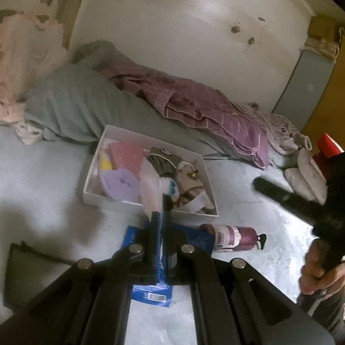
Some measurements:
Is the purple pump bottle seen at (230, 238) or the purple striped cloth seen at (188, 106) the nearer one?

The purple pump bottle is in front.

Which would the camera see as farther away: the grey-green blanket seen at (68, 111) or the white box seen at (119, 205)?

The grey-green blanket, by depth.

Of the spot at (195, 226) and the spot at (217, 93), which is a longer way from the camera?

The spot at (217, 93) is further.

Of the spot at (191, 218) and the spot at (210, 94), which lies nearer to the camera?

the spot at (191, 218)

Which is at a greater distance from the camera, the spot at (223, 84) or the spot at (79, 59)?

The spot at (223, 84), I'd say.

At what distance from the camera does the spot at (152, 44) appear?

851 millimetres from the camera.

